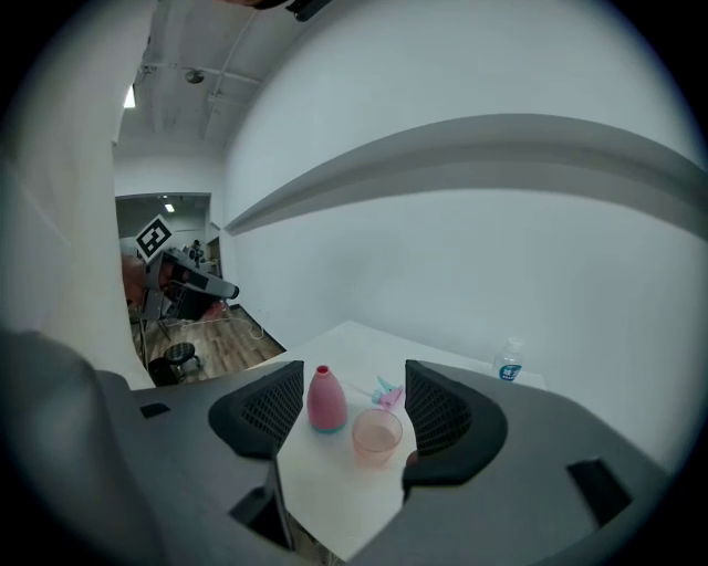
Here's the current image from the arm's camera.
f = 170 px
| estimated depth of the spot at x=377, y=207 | 68.5 cm |
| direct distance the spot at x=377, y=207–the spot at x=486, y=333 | 64.2 cm |
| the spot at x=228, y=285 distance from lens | 23.0 cm |
